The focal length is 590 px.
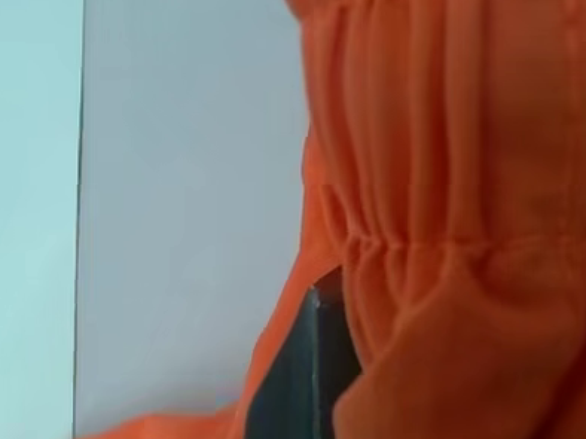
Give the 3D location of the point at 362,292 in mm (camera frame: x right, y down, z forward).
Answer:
(8, 8, 66)

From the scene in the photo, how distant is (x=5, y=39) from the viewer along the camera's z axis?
0.39 metres

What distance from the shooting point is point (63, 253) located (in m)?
0.30

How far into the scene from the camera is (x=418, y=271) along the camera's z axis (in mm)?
62

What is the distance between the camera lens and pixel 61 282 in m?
0.30

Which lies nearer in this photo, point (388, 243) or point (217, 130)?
point (388, 243)

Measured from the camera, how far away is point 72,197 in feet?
1.04

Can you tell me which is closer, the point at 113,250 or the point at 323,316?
the point at 323,316

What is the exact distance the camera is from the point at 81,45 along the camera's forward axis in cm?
36.1

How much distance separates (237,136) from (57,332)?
130 mm

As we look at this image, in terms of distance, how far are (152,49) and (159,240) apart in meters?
0.12

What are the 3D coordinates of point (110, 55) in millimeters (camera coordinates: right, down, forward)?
(-104, -93, 345)

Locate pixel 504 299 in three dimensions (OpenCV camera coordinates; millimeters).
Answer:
(22, 8, 60)

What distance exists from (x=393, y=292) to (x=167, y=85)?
281 millimetres

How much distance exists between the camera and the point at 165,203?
0.29 m

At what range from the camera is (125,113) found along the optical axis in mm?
326

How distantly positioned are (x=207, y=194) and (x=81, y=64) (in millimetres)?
133

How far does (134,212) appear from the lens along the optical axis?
29.9 centimetres

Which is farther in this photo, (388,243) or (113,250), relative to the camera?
(113,250)

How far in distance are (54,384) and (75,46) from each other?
0.662 feet

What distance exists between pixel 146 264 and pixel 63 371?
63 mm
